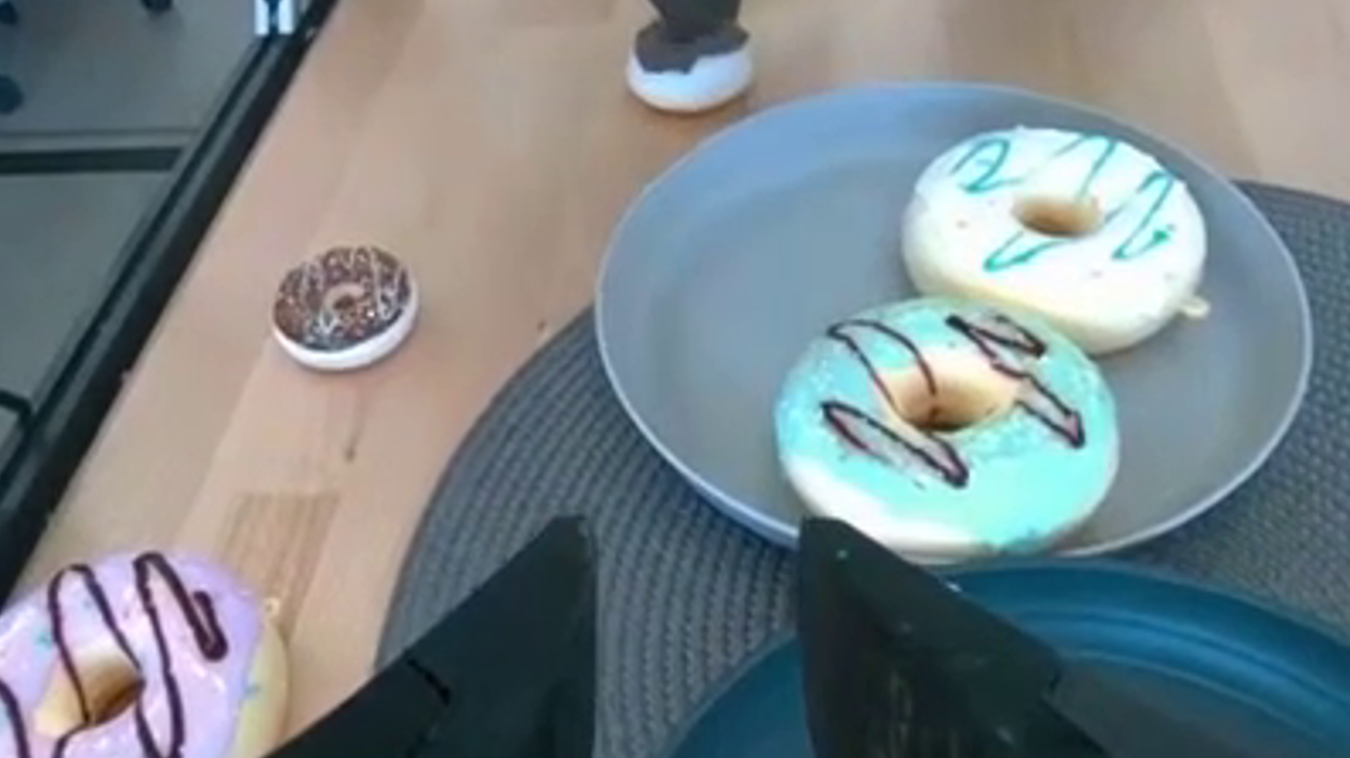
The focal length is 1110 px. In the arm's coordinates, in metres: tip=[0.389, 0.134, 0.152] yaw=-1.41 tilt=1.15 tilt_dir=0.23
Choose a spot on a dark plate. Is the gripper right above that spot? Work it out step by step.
Dark plate: at (1270, 684)
Going straight down, the gripper lands: below the image
Offset right in the image ≈ 0.119 m
Offset up in the image ≈ 0.064 m
Image right, in the arm's axes = (cos(yaw), sin(yaw)) = (cos(-1.41), sin(-1.41)) = (0.160, -0.987)
Image up, in the arm's axes = (-sin(yaw), cos(yaw)) = (0.987, 0.160)
Move = offset right × image right + offset up × image up = 0.119 × (0.160, -0.987) + 0.064 × (0.987, 0.160) = (0.082, -0.107) m
New position = tip + move = (0.389, 0.134) + (0.082, -0.107) = (0.471, 0.027) m
Distance to move = √(0.082² + (-0.107)²) = 0.135 m
Lined up (within 0.02 m)? 0.135 ≥ 0.02, so no
